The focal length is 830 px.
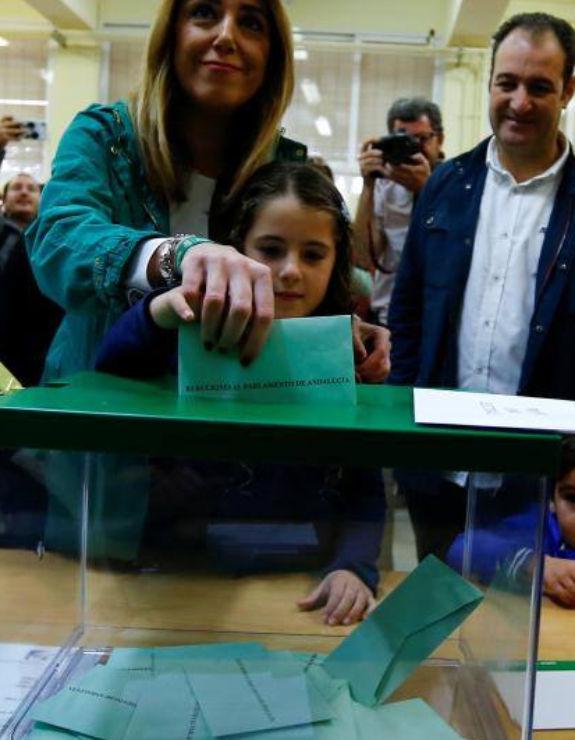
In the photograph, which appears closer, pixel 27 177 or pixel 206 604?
pixel 206 604

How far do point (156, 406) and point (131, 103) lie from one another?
2.21ft

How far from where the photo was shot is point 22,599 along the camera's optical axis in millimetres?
706

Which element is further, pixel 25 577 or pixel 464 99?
pixel 464 99

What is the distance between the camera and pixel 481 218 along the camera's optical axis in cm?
174

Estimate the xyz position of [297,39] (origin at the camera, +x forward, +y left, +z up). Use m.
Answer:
(5.87, -0.07, 2.36)

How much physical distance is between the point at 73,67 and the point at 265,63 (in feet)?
18.1

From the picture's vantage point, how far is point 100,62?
6169mm

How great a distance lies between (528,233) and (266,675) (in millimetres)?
1214

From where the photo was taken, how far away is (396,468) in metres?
0.60

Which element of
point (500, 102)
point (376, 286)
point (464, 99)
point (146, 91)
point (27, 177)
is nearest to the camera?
point (146, 91)

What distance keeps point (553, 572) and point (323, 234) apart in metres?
0.55

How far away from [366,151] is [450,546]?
187 centimetres

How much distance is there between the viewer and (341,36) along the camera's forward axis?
6.01 metres

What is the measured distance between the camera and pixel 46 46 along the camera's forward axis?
246 inches

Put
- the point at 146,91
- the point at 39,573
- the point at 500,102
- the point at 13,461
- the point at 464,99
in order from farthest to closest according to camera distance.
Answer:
the point at 464,99 → the point at 500,102 → the point at 146,91 → the point at 39,573 → the point at 13,461

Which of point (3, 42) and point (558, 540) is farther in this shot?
point (3, 42)

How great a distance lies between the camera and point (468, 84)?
5.91 metres

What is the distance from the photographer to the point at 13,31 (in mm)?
6091

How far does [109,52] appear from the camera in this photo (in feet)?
20.3

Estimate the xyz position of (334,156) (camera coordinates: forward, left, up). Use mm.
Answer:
(6271, -360, 1620)

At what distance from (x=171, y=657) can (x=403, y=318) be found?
123 cm

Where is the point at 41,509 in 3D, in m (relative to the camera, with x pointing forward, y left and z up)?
(0.69, 0.20, -0.11)
